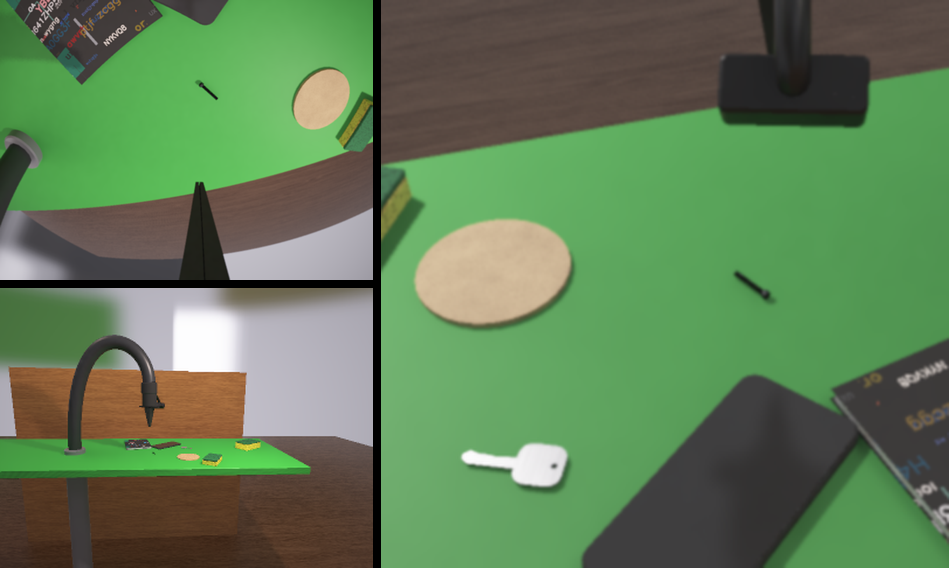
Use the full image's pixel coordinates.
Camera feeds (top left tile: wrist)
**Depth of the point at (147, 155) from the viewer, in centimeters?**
About 29.8 cm.

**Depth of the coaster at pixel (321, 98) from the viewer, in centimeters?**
About 21.6 cm.

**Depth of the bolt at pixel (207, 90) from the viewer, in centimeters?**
About 21.7 cm.

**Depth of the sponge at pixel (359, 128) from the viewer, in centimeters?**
About 22.2 cm.

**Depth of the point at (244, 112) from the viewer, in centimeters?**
About 24.2 cm.

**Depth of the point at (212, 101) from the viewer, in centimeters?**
About 23.2 cm.

